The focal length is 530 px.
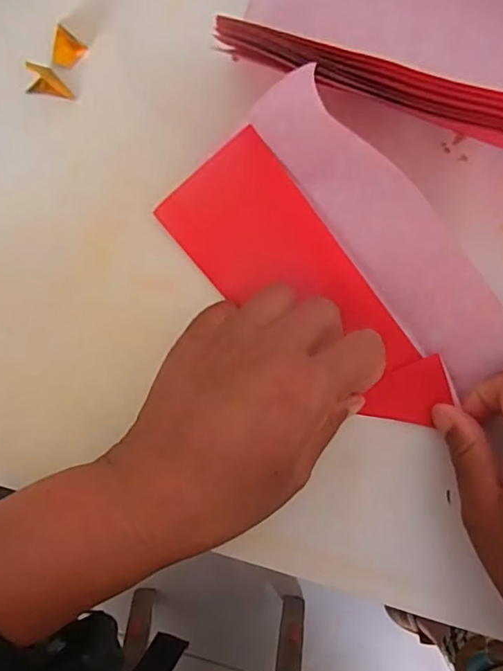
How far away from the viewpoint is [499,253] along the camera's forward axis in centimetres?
28.2

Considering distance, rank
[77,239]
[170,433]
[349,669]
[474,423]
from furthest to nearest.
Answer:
[349,669], [77,239], [474,423], [170,433]

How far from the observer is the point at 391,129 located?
0.945 ft

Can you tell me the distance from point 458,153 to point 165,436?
20.6 centimetres

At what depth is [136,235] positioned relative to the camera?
0.921 feet

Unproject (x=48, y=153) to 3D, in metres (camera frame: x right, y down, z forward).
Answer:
(-0.098, -0.087, 0.284)

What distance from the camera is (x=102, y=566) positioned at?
19.7cm

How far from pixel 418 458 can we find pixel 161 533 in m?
0.15

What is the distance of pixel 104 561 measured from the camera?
197 mm

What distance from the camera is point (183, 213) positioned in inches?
10.85

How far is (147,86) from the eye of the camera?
11.43 inches

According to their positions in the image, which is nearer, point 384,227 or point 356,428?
point 384,227

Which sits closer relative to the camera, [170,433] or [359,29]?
[170,433]

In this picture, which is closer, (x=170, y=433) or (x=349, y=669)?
(x=170, y=433)

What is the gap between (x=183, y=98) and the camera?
11.50 inches

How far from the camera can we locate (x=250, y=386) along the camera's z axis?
211 millimetres

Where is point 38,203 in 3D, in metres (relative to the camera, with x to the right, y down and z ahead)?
(-0.104, -0.062, 0.282)

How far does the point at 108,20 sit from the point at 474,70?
0.18 m

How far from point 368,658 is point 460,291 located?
62.5 cm

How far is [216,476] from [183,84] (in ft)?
0.66

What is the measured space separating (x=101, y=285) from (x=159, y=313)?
0.104 feet

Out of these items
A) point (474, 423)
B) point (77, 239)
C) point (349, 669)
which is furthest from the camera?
point (349, 669)

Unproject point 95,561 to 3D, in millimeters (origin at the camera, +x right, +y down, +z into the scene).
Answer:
(-59, 86, 195)
